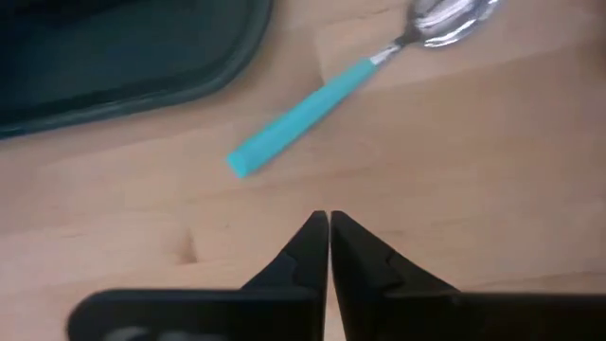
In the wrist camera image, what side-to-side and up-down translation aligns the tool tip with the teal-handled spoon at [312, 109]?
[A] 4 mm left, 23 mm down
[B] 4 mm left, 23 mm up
[B] 4 mm left, 23 mm up
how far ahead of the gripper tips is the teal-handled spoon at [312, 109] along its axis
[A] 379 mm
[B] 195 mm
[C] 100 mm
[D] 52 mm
[C] 100 mm
